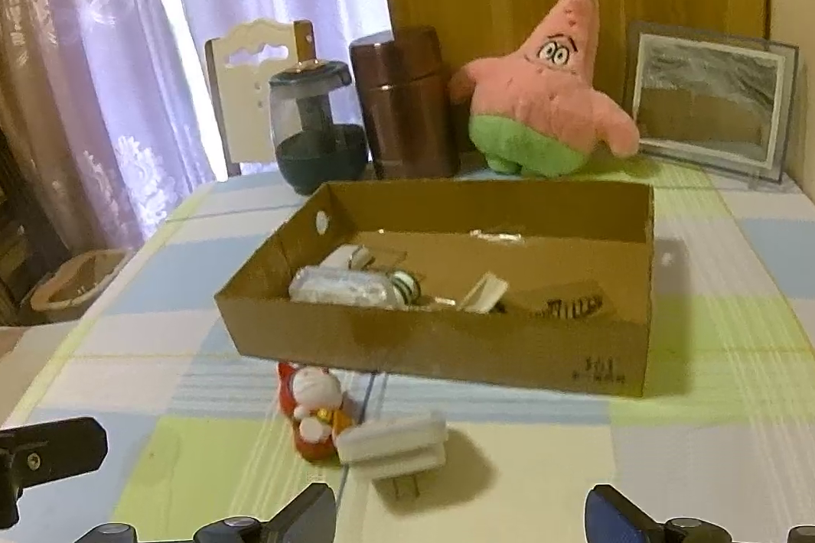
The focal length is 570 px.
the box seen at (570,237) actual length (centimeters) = 35.1
